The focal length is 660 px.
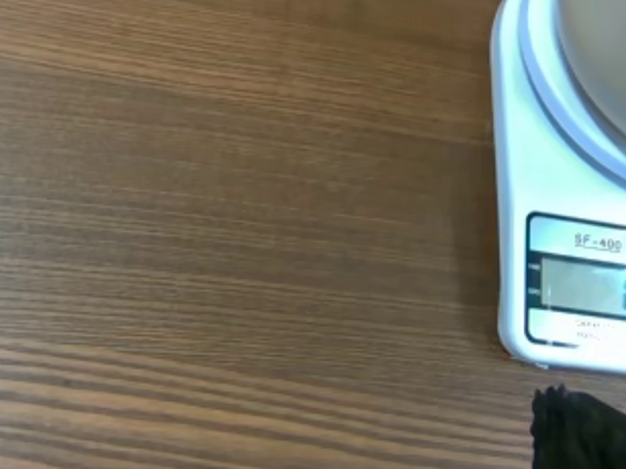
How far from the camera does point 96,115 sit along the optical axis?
27.9 centimetres

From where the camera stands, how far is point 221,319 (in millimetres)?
267

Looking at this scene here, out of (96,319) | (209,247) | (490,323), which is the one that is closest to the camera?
(96,319)

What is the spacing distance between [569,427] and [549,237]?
0.207m

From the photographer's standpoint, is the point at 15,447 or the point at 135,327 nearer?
the point at 15,447

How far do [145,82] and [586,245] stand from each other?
0.205 meters

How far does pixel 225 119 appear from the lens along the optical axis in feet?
0.965

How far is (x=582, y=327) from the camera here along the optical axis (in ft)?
0.952

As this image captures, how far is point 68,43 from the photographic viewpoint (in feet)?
0.936

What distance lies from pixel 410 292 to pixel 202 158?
107mm

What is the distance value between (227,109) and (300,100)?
0.035 m

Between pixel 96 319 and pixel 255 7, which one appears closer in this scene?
pixel 96 319

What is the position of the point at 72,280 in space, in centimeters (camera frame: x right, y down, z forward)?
(-9.6, 1.8, 25.6)

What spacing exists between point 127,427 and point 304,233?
10.6 cm

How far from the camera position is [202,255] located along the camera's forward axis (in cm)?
27.2

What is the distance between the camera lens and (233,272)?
10.79 inches

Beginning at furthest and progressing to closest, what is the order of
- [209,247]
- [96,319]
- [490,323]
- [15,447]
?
1. [490,323]
2. [209,247]
3. [96,319]
4. [15,447]

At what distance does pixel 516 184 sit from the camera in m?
0.298

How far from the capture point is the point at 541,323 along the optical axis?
0.285m

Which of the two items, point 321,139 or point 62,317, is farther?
point 321,139

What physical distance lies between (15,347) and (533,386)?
21.1 centimetres

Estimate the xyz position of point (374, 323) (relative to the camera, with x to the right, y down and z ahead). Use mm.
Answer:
(24, 37, 284)

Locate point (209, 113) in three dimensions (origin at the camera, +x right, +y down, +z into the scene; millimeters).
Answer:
(-47, -55, 293)
